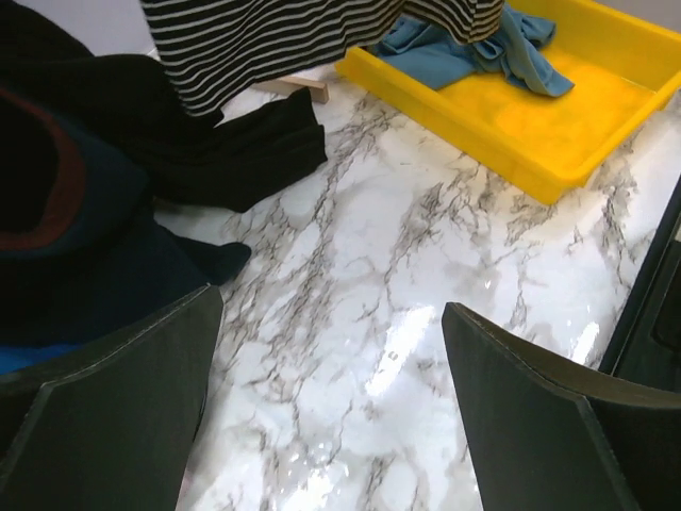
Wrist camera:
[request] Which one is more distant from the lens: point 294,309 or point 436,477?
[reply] Point 294,309.
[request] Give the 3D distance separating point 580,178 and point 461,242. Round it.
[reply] 12 cm.
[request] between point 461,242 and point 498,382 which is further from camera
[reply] Point 461,242.
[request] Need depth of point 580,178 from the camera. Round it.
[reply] 37 cm.
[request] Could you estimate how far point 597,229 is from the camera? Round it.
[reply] 41 cm.
